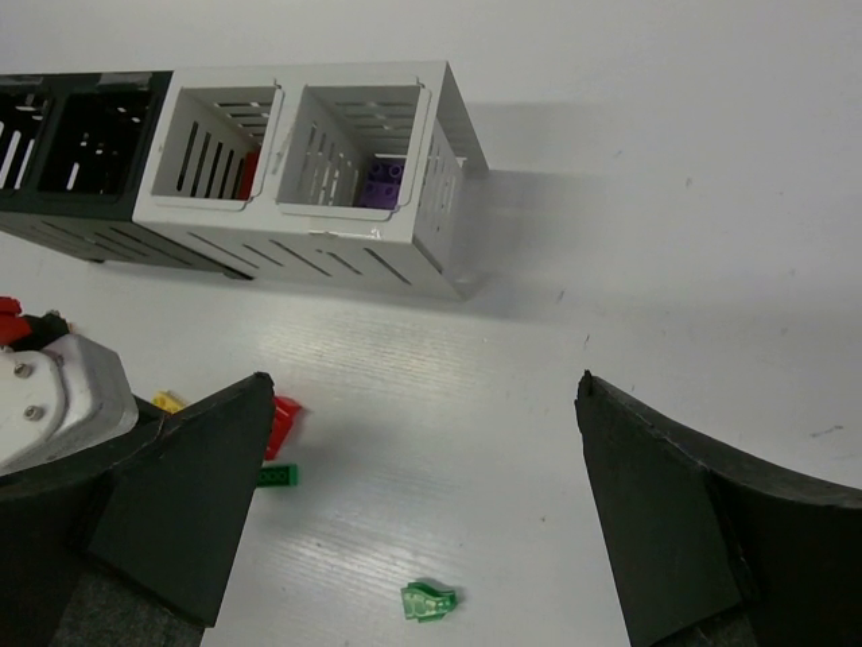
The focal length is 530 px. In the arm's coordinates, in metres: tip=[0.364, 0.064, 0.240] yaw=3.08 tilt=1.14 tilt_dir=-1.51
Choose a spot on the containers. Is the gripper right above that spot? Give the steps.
Containers: pixel (350, 250)
Where the gripper would land: (527, 426)
Gap right in the image: about -0.084 m
Gap up in the image: about 0.096 m
Image right, in the arm's axes = (cos(yaw), sin(yaw)) = (cos(3.08), sin(3.08)) = (-0.998, 0.062)
Image up, in the arm's axes = (-sin(yaw), cos(yaw)) = (-0.062, -0.998)
Move = gap right * image right + gap up * image up = -0.084 * (-0.998, 0.062) + 0.096 * (-0.062, -0.998) = (0.078, -0.101) m
Target = tip + move = (0.364, 0.064) + (0.078, -0.101) = (0.442, -0.037) m
Length of the move = sqrt(0.078^2 + (-0.101)^2) = 0.128 m
Lined up (within 0.02 m)? 0.128 >= 0.02, so no
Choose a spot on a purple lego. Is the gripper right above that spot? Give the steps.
Purple lego: pixel (384, 182)
Where the gripper would land: (527, 426)
Gap right in the image: about -0.090 m
Gap up in the image: about 0.172 m
Image right, in the arm's axes = (cos(yaw), sin(yaw)) = (cos(3.08), sin(3.08)) = (-0.998, 0.062)
Image up, in the arm's axes = (-sin(yaw), cos(yaw)) = (-0.062, -0.998)
Move = gap right * image right + gap up * image up = -0.090 * (-0.998, 0.062) + 0.172 * (-0.062, -0.998) = (0.079, -0.177) m
Target = tip + move = (0.364, 0.064) + (0.079, -0.177) = (0.443, -0.113) m
Length of the move = sqrt(0.079^2 + (-0.177)^2) = 0.194 m
Lined up (within 0.02 m)? 0.194 >= 0.02, so no
